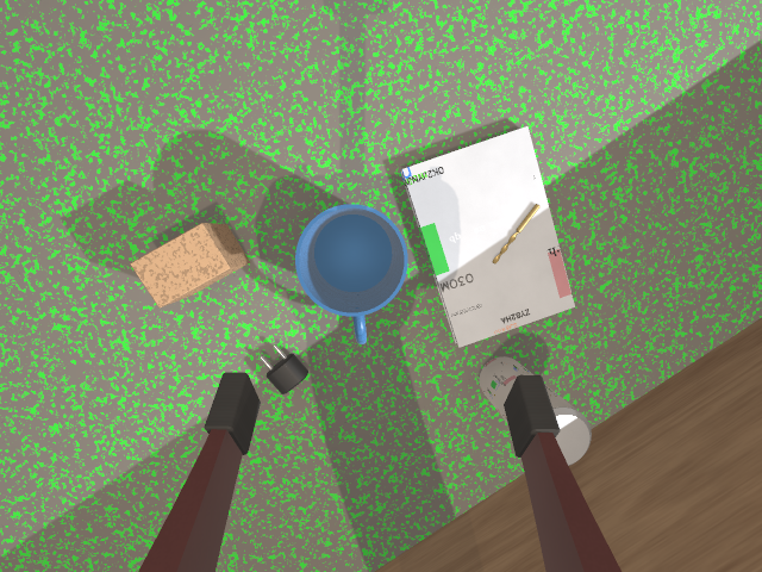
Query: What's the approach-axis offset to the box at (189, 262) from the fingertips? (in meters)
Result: About 0.182m.
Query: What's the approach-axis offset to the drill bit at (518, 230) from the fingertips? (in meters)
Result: About 0.253m.
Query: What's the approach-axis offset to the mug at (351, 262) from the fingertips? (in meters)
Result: About 0.236m.
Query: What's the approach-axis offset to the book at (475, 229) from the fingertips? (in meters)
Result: About 0.255m.
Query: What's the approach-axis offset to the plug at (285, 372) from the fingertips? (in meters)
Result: About 0.148m.
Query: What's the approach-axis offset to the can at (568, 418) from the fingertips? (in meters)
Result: About 0.073m.
